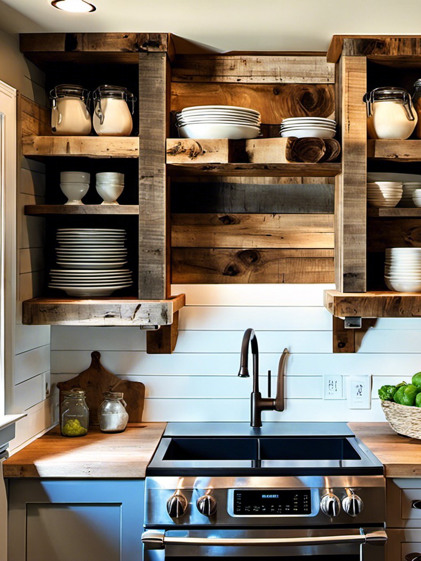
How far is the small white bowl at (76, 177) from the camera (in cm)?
223.0
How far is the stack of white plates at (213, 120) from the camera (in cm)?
214.8
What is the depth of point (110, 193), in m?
2.23
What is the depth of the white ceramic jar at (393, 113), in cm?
220.1
